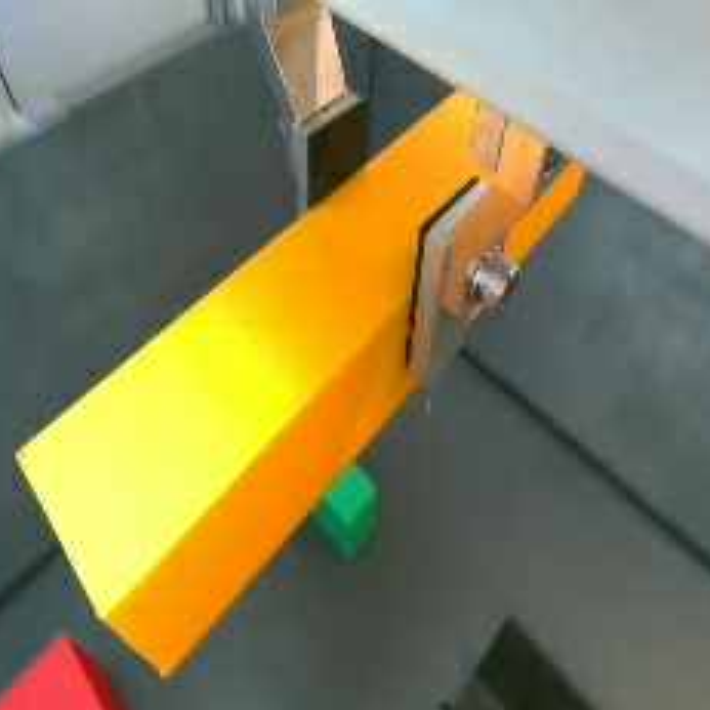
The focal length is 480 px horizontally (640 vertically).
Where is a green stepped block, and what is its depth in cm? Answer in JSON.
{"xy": [345, 511], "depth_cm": 33.8}
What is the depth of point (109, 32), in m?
0.789
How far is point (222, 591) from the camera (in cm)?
12.7
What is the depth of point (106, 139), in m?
0.379
